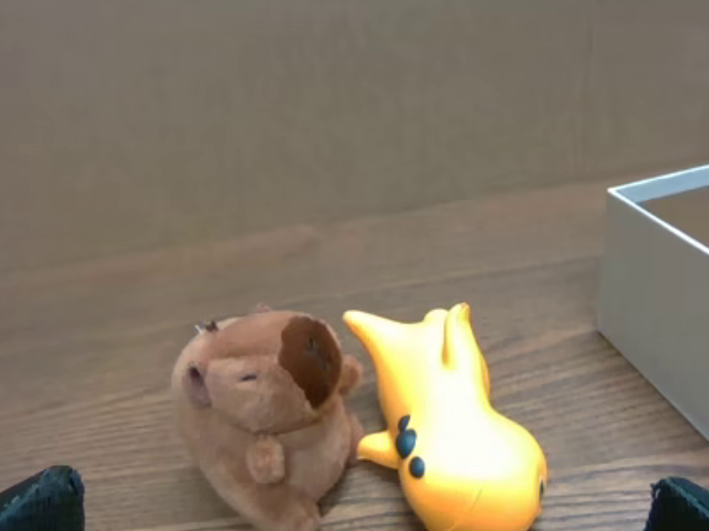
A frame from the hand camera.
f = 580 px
Q1. Using clock directions with 12 straight ahead, is the yellow toy nearer 3 o'clock or 9 o'clock for someone behind the camera facing the same way?
A1. 3 o'clock

Q2. Gripper shoves the brown plush animal sideways, camera view: which way does it go, right or left?
A2. left

Q3. Which of the yellow toy or the brown plush animal would a right-to-left scan of the image pass over first?
A3. the yellow toy

Q4. Sweeping your gaze up the frame from its lower edge, which would you notice first, the brown plush animal or the yellow toy?
A4. the yellow toy

